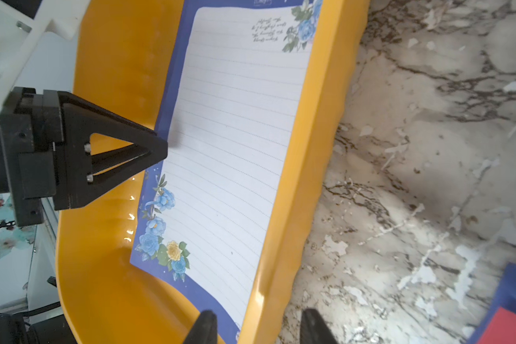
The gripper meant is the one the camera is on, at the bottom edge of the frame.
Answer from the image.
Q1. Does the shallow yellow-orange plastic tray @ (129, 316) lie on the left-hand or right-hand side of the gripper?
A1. Left, as far as I can tell.

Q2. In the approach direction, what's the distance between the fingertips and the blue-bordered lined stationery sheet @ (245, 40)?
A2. Looks like 15.6cm.

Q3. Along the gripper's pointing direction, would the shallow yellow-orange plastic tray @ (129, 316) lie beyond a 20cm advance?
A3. No

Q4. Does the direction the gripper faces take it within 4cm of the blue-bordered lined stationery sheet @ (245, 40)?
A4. No

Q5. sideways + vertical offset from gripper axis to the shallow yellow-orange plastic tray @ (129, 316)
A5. The gripper should go 12.0cm to the left and 14.1cm down.

